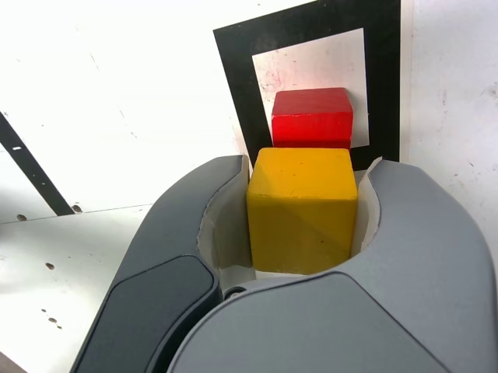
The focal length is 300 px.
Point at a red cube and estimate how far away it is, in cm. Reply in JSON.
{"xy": [311, 116], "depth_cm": 14.9}
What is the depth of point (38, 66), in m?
0.196
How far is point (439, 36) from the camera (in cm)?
15.8
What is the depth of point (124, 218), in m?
0.265
